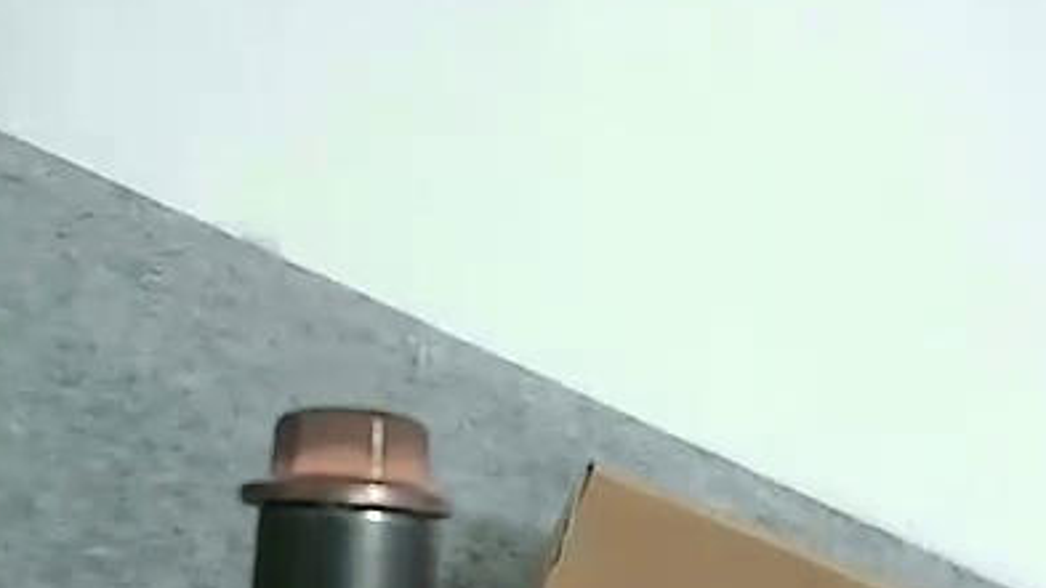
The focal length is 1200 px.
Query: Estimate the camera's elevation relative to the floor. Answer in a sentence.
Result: It's 0.208m up.
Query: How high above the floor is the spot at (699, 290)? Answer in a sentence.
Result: Its height is 0.057m.
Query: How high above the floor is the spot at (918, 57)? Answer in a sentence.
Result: It's 0.159m up.
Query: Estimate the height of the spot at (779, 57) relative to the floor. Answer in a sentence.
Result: Its height is 0.143m.
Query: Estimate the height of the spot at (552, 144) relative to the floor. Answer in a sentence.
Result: Its height is 0.086m.
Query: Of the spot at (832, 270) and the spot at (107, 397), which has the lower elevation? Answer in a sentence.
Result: The spot at (107, 397) is lower.
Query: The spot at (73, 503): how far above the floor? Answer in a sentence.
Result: Its height is 0.000m.
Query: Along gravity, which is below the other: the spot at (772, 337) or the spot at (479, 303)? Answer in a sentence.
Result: It's the spot at (479, 303).
